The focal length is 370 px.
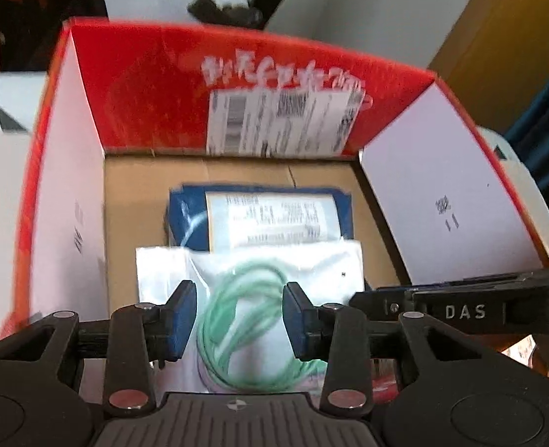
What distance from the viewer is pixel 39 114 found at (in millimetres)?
134

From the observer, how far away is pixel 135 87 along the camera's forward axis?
8.81 inches

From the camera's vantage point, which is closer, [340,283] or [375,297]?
[375,297]

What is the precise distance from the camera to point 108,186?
25.8 centimetres

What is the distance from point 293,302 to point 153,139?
19.6 centimetres

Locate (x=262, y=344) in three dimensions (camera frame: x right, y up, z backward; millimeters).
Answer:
(-6, -71, -209)

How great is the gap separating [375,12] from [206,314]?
0.89 meters

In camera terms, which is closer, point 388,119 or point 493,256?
point 493,256

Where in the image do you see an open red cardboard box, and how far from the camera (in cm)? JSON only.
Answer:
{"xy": [156, 86], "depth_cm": 22.9}

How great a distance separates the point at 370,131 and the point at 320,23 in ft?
3.05

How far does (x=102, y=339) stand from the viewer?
0.278ft

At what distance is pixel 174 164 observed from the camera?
11.38 inches

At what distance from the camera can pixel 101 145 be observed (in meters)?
0.26

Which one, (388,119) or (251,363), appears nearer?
(251,363)

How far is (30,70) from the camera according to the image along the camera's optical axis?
26.48 inches

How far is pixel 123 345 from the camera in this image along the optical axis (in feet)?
0.25

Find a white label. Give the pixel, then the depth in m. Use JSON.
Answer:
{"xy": [260, 215], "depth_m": 0.232}

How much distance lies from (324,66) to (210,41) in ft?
0.29

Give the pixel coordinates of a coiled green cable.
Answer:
(227, 299)

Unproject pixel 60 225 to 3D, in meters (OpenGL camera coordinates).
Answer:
(-0.092, -0.002, -0.142)
